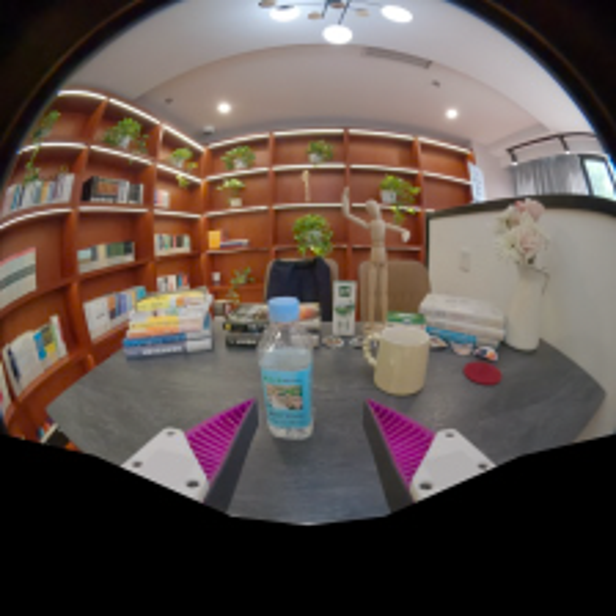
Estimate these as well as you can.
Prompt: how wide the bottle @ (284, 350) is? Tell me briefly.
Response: Probably around 1.6 inches.

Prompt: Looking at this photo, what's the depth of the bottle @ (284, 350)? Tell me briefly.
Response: 7.6 inches.

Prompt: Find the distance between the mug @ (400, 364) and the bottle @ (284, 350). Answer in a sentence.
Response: The distance is about 6.5 inches.

